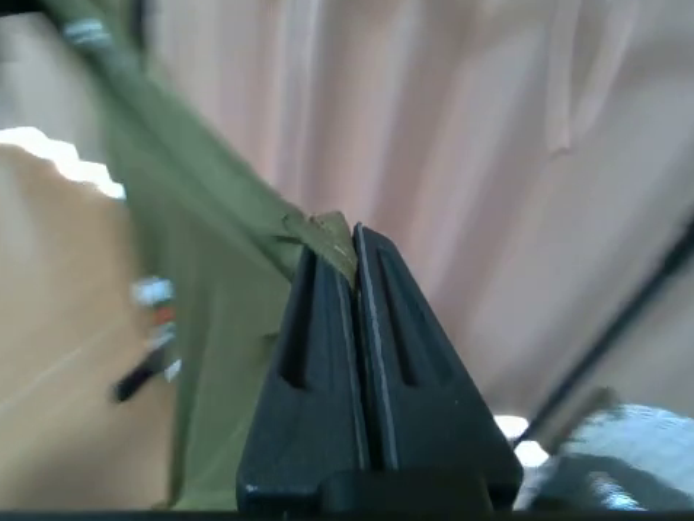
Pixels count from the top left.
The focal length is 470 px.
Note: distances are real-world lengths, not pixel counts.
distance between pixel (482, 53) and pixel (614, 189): 0.29 m
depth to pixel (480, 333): 1.04 m
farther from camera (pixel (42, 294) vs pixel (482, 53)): pixel (42, 294)
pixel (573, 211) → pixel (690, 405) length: 0.33 m
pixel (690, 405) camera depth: 0.74 m
